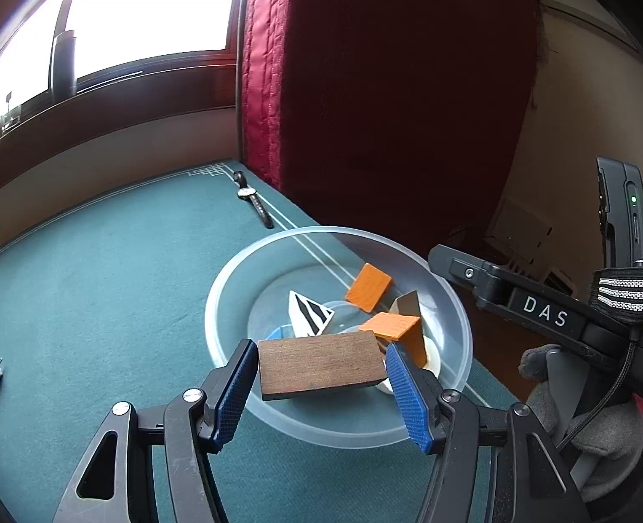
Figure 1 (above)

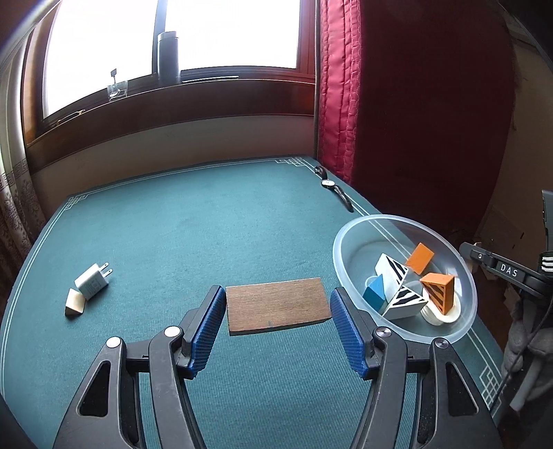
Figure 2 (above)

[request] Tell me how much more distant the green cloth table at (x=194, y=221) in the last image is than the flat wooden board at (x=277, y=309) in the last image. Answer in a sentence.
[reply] Relative to the camera, the green cloth table at (x=194, y=221) in the last image is deeper than the flat wooden board at (x=277, y=309) in the last image by 22.5cm.
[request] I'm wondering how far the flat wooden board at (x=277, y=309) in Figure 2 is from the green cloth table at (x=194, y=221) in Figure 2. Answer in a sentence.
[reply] The straight-line distance between the green cloth table at (x=194, y=221) in Figure 2 and the flat wooden board at (x=277, y=309) in Figure 2 is 27.1cm.
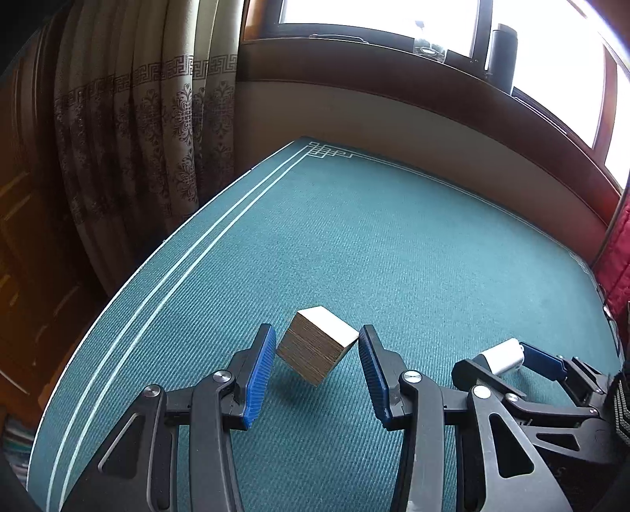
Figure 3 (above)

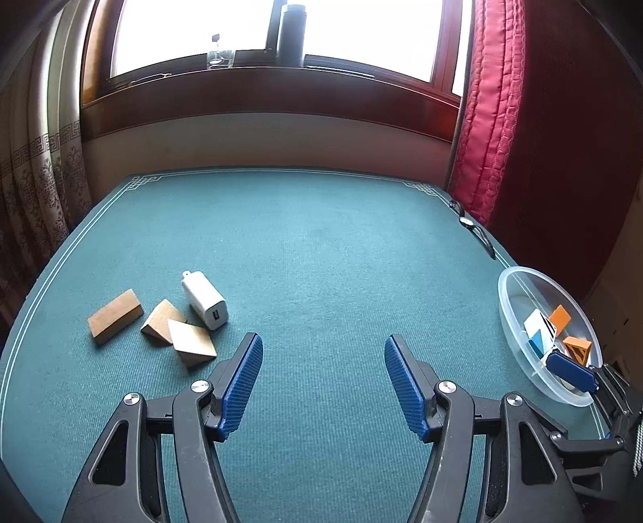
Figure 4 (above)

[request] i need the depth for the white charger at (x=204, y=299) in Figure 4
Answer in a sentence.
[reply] The white charger at (x=204, y=299) in Figure 4 lies at roughly 17.9cm from the camera.
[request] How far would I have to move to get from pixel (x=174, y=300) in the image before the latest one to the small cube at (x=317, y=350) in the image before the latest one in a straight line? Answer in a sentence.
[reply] The distance separating pixel (x=174, y=300) in the image before the latest one and the small cube at (x=317, y=350) in the image before the latest one is roughly 11.1cm.
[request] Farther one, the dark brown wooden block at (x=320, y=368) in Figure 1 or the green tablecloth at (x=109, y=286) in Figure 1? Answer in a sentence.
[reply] Seen from the camera, of the dark brown wooden block at (x=320, y=368) in Figure 1 and the green tablecloth at (x=109, y=286) in Figure 1 the further one is the green tablecloth.
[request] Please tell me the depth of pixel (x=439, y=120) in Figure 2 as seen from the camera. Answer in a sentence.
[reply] The range from the camera to pixel (x=439, y=120) in Figure 2 is 41.6cm.
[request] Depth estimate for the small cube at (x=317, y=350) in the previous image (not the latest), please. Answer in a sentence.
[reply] In camera coordinates, the small cube at (x=317, y=350) in the previous image (not the latest) has a depth of 11.5cm.
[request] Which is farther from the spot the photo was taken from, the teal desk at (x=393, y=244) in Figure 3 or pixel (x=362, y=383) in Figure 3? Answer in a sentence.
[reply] Out of the teal desk at (x=393, y=244) in Figure 3 and pixel (x=362, y=383) in Figure 3, the one further from the camera is the teal desk at (x=393, y=244) in Figure 3.
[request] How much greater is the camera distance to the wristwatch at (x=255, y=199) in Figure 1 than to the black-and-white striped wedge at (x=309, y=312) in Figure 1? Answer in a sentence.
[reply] The front-to-back separation from the black-and-white striped wedge at (x=309, y=312) in Figure 1 back to the wristwatch at (x=255, y=199) in Figure 1 is 16.9cm.
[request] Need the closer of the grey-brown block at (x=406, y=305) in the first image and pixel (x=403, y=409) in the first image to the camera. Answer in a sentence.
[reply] Between the grey-brown block at (x=406, y=305) in the first image and pixel (x=403, y=409) in the first image, the one closer to the camera is pixel (x=403, y=409) in the first image.
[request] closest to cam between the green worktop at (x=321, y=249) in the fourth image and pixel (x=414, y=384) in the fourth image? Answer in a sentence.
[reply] Depth-wise, of the green worktop at (x=321, y=249) in the fourth image and pixel (x=414, y=384) in the fourth image, the nearer is pixel (x=414, y=384) in the fourth image.
